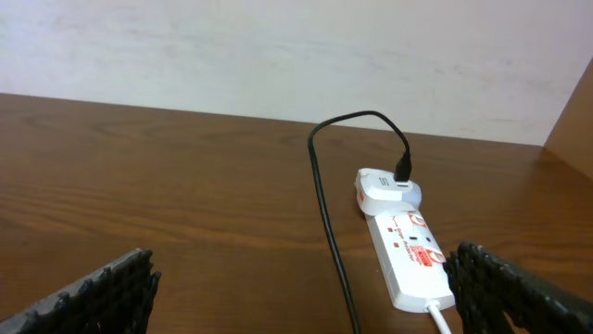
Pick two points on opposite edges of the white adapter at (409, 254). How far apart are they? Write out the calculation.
Physical span ≈ 15.7 cm
Edges: (381, 171), (429, 311)
Apparent span = √((429 - 381)² + (311 - 171)²) = 148 px
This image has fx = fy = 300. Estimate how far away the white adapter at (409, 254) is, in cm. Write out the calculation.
Distance from the camera = focal length · physical span / apparent span = 300 · 15.7 / 148 = 31.8 cm
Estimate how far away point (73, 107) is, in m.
0.583
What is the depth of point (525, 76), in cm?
58.2
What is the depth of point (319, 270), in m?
0.300
